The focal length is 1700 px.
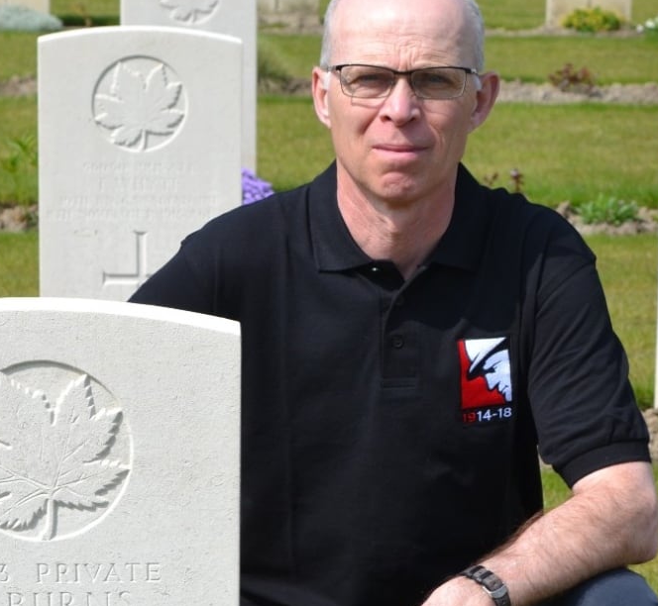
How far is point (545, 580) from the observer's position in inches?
109

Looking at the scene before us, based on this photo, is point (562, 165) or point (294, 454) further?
point (562, 165)

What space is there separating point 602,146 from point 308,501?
8.67 m

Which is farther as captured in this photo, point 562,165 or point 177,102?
point 562,165

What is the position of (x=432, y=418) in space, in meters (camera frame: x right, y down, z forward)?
(0.18, 0.20, 2.96)

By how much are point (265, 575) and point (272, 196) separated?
71 centimetres

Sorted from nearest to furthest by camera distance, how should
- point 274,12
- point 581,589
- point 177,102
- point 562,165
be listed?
1. point 581,589
2. point 177,102
3. point 562,165
4. point 274,12

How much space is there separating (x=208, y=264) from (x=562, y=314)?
2.08 ft

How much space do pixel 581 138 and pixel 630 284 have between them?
3672 millimetres

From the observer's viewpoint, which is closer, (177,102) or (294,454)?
(294,454)

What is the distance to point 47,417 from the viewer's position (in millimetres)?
2553

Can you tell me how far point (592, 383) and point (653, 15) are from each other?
16.9 metres

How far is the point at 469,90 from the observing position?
299 cm

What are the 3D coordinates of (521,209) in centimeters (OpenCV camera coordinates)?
(36, -17, 315)

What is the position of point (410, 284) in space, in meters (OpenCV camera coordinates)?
(0.14, -0.03, 3.01)

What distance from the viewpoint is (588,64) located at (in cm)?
1484

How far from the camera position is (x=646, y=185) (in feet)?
33.0

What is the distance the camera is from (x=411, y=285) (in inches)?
119

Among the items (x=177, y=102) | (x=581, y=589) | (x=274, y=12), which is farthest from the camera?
(x=274, y=12)

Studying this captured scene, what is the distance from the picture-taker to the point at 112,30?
21.6ft

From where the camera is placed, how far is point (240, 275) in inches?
119

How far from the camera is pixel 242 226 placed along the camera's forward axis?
3082 mm

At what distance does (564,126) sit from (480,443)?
914 centimetres
